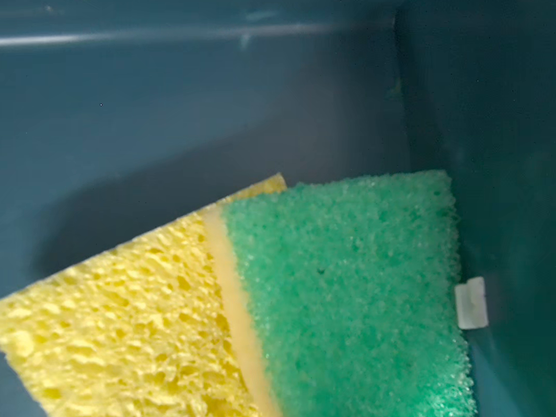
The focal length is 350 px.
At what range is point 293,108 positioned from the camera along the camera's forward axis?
0.119 meters

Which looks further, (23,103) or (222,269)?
(23,103)

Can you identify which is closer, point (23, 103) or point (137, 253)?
point (137, 253)

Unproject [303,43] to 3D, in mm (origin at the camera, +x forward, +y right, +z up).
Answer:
(119, 9, 48)

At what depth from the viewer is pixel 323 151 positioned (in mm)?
119

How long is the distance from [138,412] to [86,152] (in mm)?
71

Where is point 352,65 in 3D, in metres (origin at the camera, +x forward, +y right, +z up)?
(0.119, 0.025, 0.043)

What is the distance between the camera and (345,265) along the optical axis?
3.36 inches

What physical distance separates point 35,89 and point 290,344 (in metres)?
0.098

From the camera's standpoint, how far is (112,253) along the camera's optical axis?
3.54 inches

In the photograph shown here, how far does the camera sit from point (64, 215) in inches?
4.55

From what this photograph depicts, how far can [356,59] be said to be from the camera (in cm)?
11.9

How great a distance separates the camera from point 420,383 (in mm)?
90

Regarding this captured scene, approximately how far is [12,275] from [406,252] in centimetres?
11.3

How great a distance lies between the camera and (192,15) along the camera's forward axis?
0.370ft

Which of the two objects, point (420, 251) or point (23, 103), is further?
point (23, 103)

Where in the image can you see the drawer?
(500, 153)

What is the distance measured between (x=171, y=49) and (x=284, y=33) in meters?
0.034
